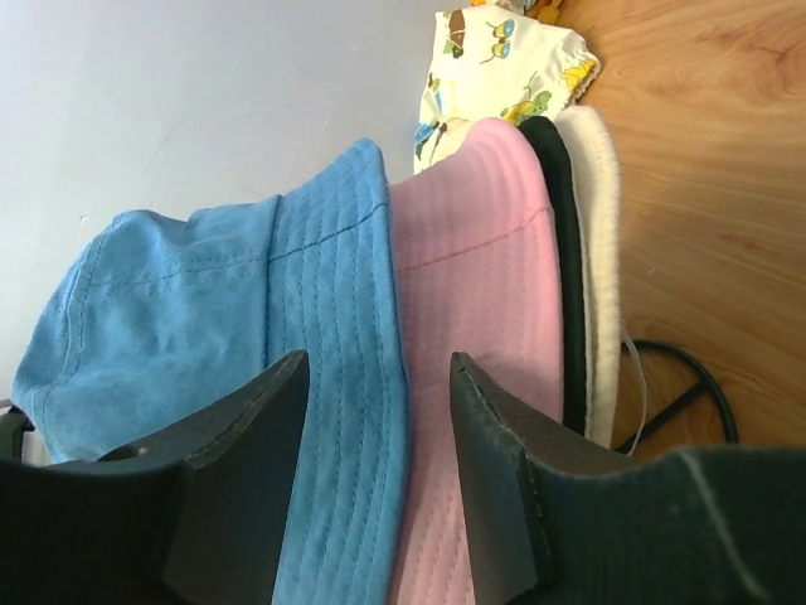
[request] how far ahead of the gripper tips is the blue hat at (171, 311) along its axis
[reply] Approximately 2.2 cm.
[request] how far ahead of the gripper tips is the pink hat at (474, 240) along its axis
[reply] Approximately 3.3 cm.
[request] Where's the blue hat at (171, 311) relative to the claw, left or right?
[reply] I'm going with left.
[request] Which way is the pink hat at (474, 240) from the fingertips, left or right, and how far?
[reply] Something like 3.0 cm right.
